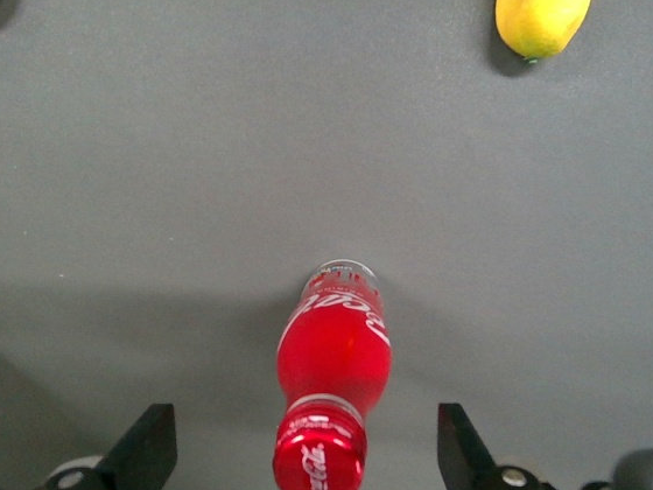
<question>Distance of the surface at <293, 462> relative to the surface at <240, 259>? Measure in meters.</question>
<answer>Roughly 0.197 metres.</answer>
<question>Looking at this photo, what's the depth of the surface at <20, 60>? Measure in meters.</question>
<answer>Roughly 0.296 metres.</answer>
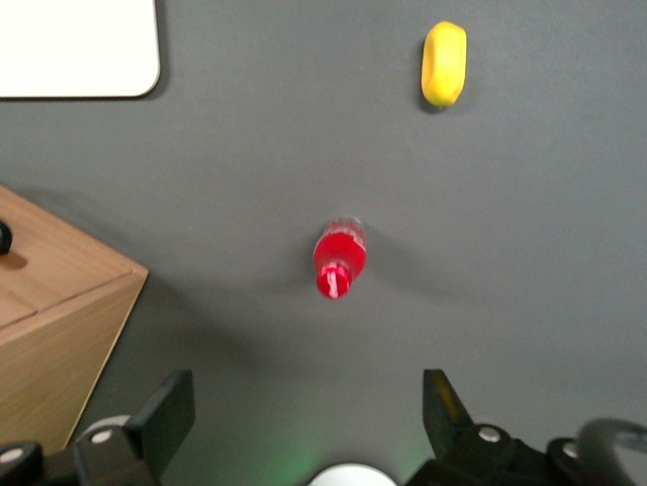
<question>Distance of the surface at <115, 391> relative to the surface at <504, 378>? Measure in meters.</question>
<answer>Roughly 0.546 metres.</answer>
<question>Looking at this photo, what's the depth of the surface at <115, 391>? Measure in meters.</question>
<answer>Roughly 0.561 metres.</answer>
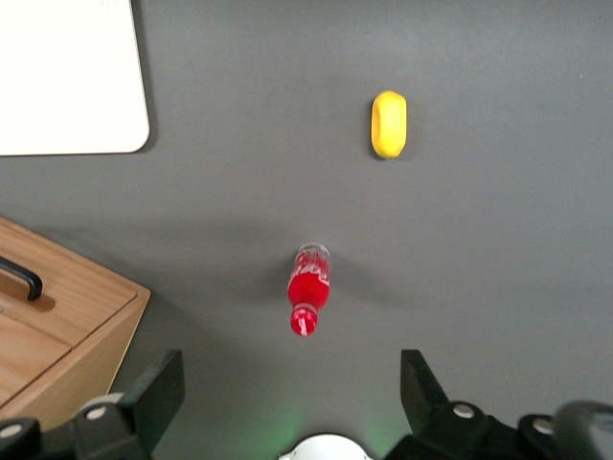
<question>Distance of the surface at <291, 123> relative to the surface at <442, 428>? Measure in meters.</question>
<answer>Roughly 0.465 metres.</answer>
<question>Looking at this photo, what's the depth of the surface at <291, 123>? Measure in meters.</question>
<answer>Roughly 0.506 metres.</answer>
